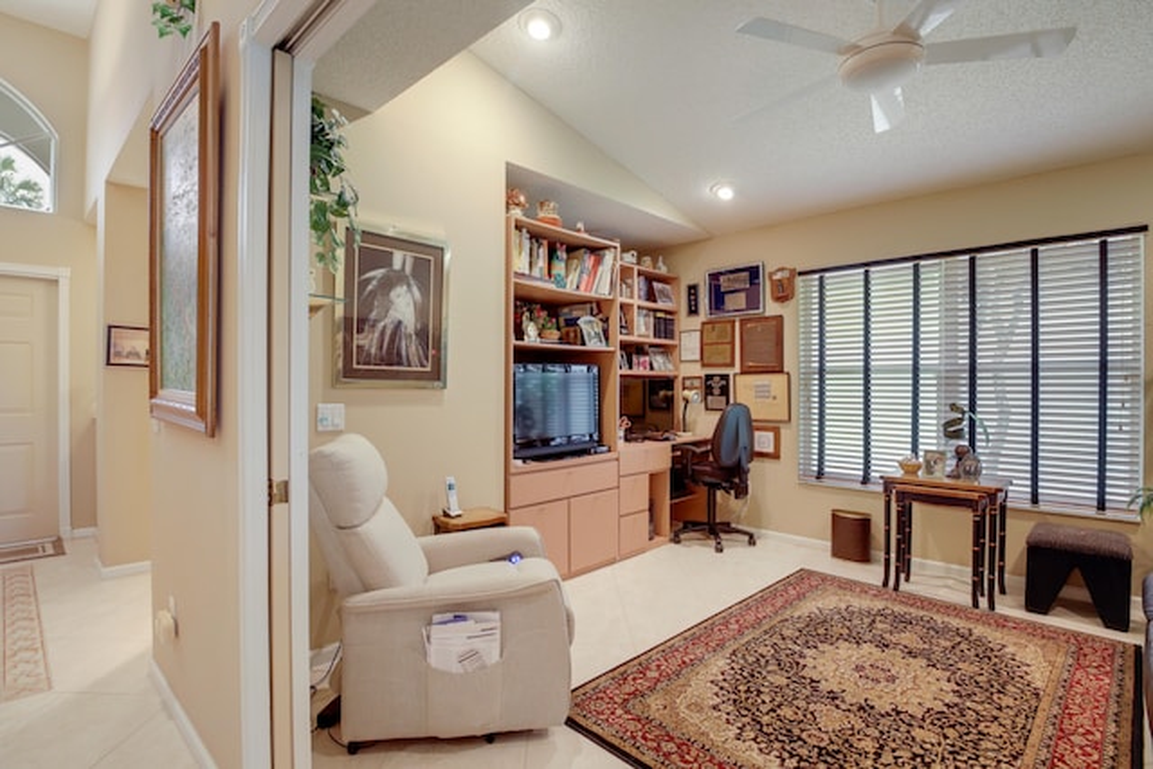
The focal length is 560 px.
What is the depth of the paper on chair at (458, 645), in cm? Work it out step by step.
Edges: (424, 642), (501, 642)
True size ≈ 25.0 cm
Apparent size = 501 - 424 = 77 px
Distance from the camera = focal length * true size / apparent size = 560 * 25.0 / 77 = 181.8 cm
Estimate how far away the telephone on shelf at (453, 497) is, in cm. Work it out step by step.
Edges: (453, 476), (452, 518)
True size ≈ 21.3 cm
Apparent size = sqrt((453 - 452)^2 + (518 - 476)^2) = 42 px
Distance from the camera = focal length * true size / apparent size = 560 * 21.3 / 42 = 284.0 cm
